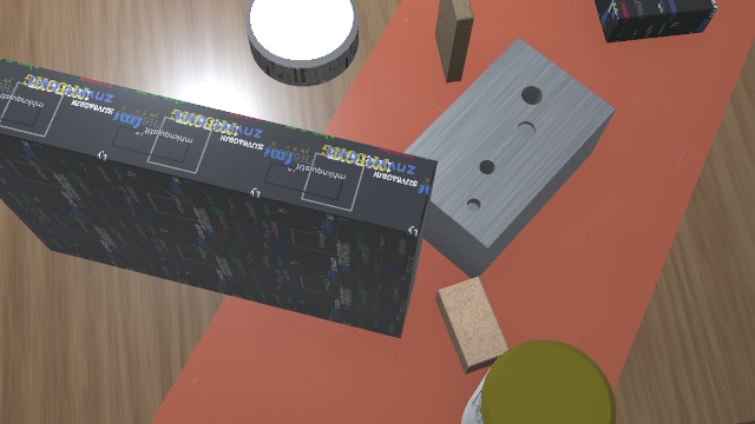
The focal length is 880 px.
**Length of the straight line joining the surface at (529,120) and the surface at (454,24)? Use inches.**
3

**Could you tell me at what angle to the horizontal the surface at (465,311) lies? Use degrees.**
0

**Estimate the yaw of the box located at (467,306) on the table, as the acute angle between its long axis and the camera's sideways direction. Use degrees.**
70

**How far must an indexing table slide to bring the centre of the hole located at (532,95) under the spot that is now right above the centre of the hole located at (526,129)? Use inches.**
1

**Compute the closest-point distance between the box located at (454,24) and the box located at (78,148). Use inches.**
6

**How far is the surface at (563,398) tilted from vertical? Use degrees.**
90

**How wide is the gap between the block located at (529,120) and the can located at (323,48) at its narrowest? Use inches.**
4

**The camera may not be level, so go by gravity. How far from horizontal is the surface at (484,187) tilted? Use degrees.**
0

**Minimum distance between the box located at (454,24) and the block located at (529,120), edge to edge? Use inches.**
1

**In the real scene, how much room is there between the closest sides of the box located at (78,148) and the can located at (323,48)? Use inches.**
5

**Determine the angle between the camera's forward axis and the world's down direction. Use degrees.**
22

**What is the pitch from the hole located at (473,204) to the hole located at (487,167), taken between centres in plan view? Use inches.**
1

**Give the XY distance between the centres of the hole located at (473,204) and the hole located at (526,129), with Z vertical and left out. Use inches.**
3

